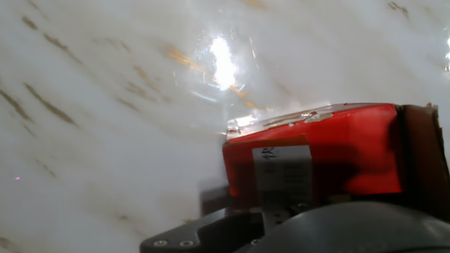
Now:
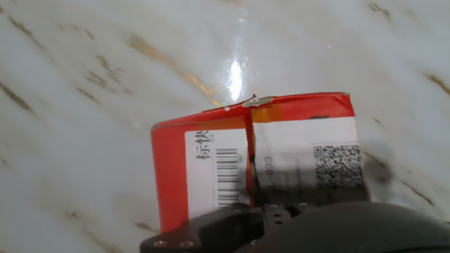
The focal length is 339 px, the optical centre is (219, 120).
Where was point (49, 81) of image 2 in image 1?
[89, 94]
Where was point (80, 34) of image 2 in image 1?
[115, 46]
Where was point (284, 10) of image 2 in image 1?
[310, 13]
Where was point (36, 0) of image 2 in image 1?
[68, 15]
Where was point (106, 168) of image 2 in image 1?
[152, 172]
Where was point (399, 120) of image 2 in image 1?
hidden
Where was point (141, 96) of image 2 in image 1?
[180, 103]
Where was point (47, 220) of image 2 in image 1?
[100, 224]
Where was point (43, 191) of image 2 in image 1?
[93, 198]
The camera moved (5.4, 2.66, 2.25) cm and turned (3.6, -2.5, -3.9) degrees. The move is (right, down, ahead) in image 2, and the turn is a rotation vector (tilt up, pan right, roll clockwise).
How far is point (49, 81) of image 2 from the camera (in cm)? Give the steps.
In image 1: (89, 94)
Lens distortion: small
Without the rotation = (89, 94) rotated by (-3.6, 2.5, 3.9) degrees = (107, 107)
Shift in x = 107 − 49 = 58 px
Pixels from centre = 107 − 219 = -112 px
Depth = (focal length × move right − pixels from centre × move ahead) / shift = (339 × 5.4 − (-112) × 2.25) / 58 = (1830.6 − (-252)) / 58 = 2082.6 / 58 = 35.9 cm
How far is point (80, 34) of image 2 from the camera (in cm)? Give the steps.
In image 1: (115, 46)
Lens distortion: small
Without the rotation = (115, 46) rotated by (-3.6, 2.5, 3.9) degrees = (137, 63)
Shift in x = 137 − 80 = 57 px
Pixels from centre = 137 − 219 = -82 px
Depth = (focal length × move right − pixels from centre × move ahead) / shift = (339 × 5.4 − (-82) × 2.25) / 57 = (1830.6 − (-184.5)) / 57 = 2015.1 / 57 = 35.4 cm
